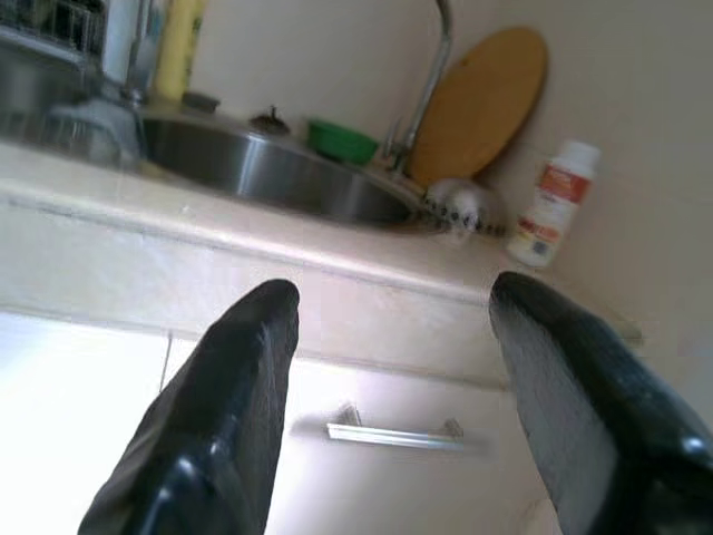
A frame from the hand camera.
Out of point <567, 182> and point <403, 292>, closest to the camera is point <403, 292>.
Looking through the camera, point <259, 221> is about 33.4 cm away.
Point <430, 305> and point <35, 341> are 27.4 cm apart.
The camera is separated from point <393, 281> by 33.1 cm.
The vector from point <393, 281> to point <403, 292> has a length of 1.3 cm.
The camera sees point <42, 323> at a depth of 29.2 cm.
Along the camera's viewing axis, point <35, 341> is 29.7 cm out.
